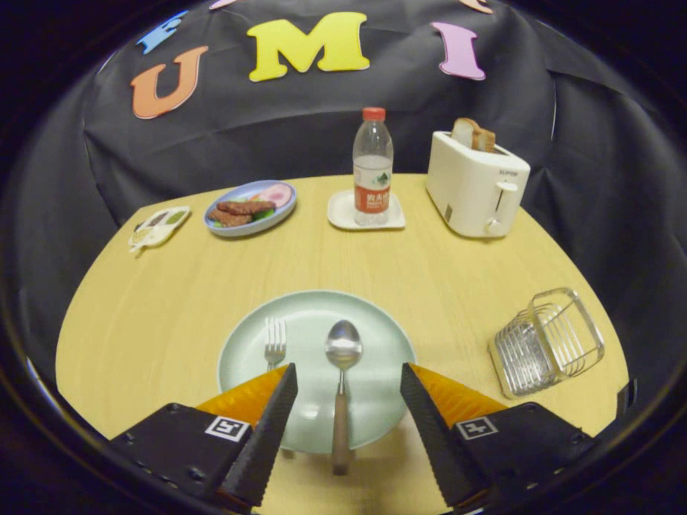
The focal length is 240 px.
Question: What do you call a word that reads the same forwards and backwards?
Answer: A word that reads the same both ways is called a palindrome.

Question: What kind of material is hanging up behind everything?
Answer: Dark, wrinkled fabric

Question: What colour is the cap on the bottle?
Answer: The bottle's cap is red.

Question: Let me know the depth of the fork located at [274, 342]. In metres, please.
Answer: Roughly 0.259 m

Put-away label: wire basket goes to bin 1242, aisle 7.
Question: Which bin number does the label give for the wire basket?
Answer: The label gives bin 1242 for the wire basket.

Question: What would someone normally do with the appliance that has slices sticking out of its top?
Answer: It is normally used for toasting bread.

